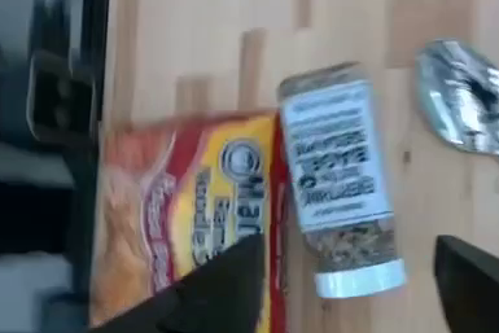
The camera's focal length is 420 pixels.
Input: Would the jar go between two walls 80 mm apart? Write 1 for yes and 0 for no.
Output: 1
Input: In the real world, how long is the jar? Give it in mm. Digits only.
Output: 108
